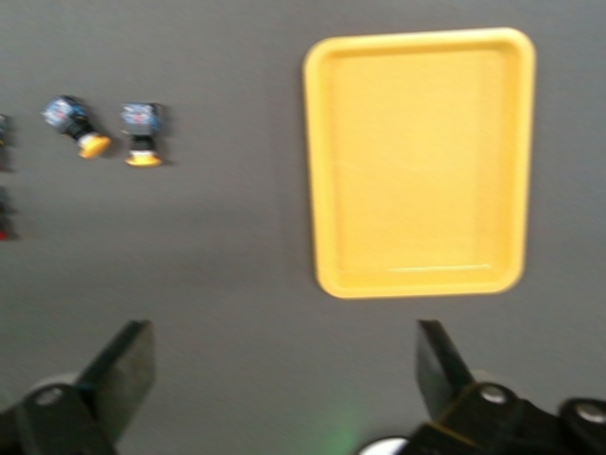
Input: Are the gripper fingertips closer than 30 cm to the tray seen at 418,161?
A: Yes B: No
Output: B
